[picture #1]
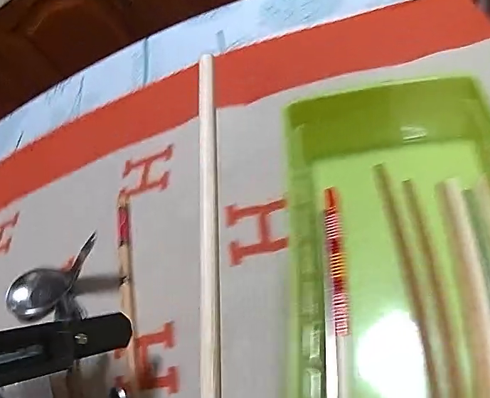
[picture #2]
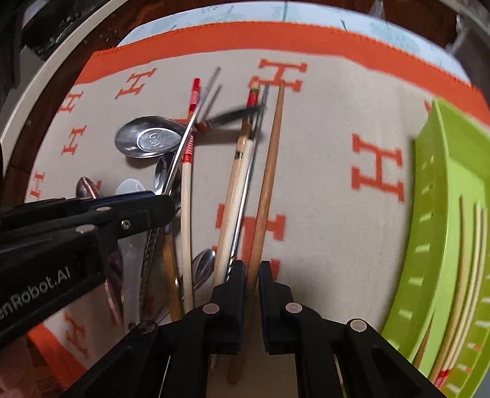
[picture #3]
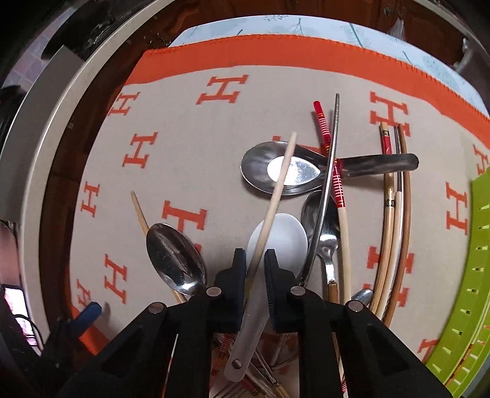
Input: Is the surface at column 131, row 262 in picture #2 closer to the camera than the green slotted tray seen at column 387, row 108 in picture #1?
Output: yes
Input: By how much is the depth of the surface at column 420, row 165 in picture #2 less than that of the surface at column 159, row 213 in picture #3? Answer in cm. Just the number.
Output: 4.4
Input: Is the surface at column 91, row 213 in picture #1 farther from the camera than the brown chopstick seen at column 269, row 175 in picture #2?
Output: yes
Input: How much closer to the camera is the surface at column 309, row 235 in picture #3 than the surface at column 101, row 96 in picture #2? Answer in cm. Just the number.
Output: 9.1
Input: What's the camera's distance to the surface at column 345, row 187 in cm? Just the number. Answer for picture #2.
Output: 12.5
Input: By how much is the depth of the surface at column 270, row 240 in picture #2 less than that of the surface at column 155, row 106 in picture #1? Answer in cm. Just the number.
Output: 26.2
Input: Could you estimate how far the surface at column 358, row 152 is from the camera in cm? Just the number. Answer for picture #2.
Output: 12.9
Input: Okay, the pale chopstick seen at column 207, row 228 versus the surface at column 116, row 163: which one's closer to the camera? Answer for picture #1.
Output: pale chopstick seen at column 207, row 228
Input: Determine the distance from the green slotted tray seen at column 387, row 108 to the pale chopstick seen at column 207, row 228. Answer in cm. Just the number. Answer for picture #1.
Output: 15.7
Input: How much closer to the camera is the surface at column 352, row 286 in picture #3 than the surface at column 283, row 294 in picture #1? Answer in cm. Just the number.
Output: 12.4
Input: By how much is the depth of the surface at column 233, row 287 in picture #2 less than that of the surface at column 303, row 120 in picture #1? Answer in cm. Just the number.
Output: 16.8
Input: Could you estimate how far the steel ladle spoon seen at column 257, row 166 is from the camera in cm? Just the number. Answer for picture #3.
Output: 12.5
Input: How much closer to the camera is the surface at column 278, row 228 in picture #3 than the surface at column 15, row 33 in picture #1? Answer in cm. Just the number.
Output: 76.5
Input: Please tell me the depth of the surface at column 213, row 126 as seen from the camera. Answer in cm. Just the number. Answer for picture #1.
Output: 15.8
